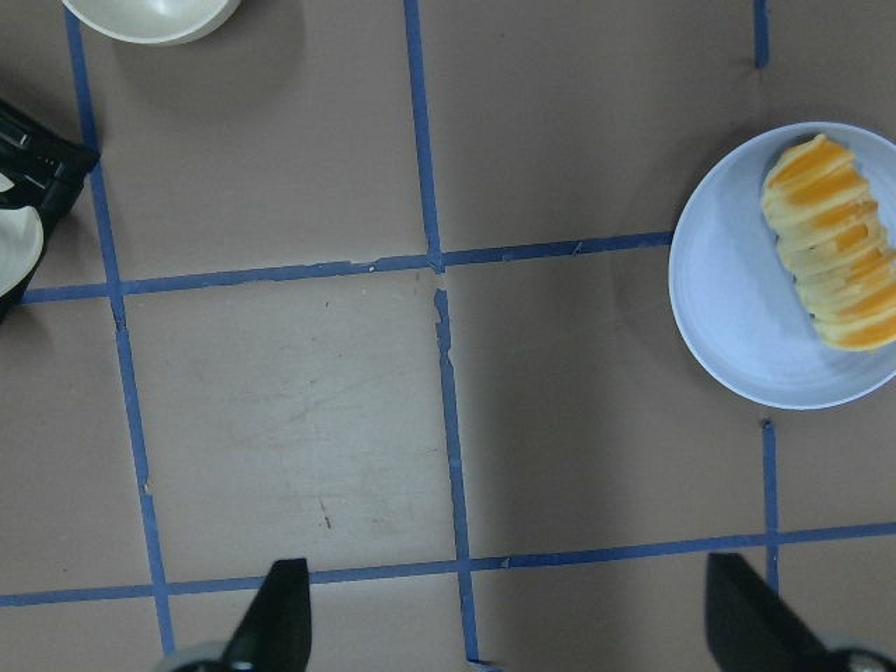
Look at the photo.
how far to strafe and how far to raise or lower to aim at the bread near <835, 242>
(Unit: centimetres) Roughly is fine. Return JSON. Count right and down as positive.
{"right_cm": 24, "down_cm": -9}
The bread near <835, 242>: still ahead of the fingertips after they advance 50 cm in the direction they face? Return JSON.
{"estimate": false}
